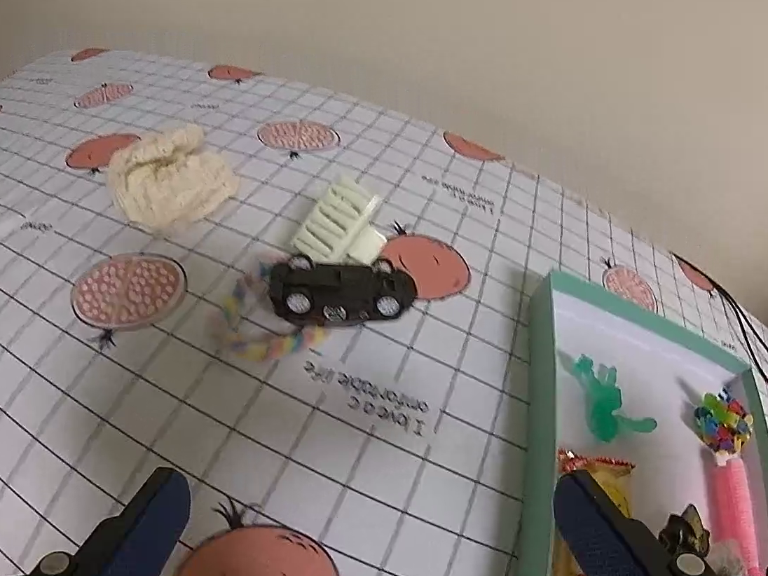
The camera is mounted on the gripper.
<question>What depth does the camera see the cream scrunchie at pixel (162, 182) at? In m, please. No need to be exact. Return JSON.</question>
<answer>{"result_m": 0.24}</answer>
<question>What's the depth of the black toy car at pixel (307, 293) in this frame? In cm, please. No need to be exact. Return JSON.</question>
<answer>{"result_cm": 20}</answer>
